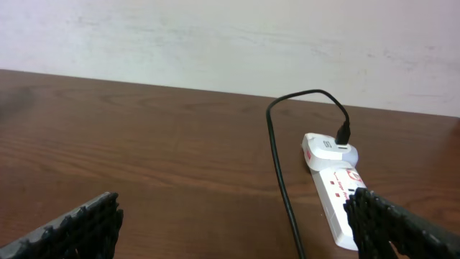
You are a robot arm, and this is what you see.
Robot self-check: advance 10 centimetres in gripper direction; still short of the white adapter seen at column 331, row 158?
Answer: Yes.
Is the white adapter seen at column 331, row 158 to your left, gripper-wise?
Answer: No.
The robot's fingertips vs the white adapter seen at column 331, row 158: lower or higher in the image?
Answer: Lower.
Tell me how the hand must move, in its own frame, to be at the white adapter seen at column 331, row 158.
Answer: Right by 14.4 centimetres; down by 10.2 centimetres; forward by 20.7 centimetres.
